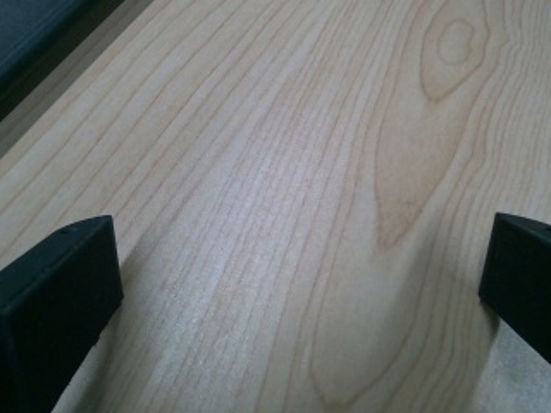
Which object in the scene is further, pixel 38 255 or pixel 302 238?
pixel 302 238

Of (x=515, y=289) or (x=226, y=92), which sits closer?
(x=515, y=289)

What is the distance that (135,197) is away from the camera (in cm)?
9.1

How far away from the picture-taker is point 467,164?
0.099m

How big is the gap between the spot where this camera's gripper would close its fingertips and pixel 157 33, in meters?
0.076

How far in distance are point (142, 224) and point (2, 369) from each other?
1.70 inches

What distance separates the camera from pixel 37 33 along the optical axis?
0.102 metres

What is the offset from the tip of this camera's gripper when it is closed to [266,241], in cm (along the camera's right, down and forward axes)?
(-0.7, 0.1, -2.6)

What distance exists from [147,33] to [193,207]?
0.065 metres

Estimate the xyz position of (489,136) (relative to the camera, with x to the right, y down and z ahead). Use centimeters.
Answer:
(5.8, -1.9, 10.4)

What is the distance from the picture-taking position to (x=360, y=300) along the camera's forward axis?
82 mm

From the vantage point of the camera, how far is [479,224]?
92 millimetres

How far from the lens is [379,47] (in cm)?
11.8

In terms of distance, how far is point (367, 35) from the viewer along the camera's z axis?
12.0 cm

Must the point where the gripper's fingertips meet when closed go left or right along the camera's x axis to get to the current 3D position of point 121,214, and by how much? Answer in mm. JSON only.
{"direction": "left", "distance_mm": 42}

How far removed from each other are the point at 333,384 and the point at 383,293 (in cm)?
2.2

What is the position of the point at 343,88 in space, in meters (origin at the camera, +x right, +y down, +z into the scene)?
(0.020, -0.034, 0.109)

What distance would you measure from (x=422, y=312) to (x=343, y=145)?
45 mm

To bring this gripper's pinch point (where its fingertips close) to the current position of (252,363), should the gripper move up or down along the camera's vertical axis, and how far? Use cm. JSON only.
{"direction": "down", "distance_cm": 2.4}

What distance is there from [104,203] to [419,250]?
76 mm

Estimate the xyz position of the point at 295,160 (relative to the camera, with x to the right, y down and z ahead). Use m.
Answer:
(0.005, -0.012, 0.098)

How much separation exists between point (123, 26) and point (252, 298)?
0.097 meters

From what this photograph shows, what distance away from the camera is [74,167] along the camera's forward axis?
94 mm

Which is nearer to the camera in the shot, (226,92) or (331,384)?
(331,384)

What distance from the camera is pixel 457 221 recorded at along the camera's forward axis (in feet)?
0.302
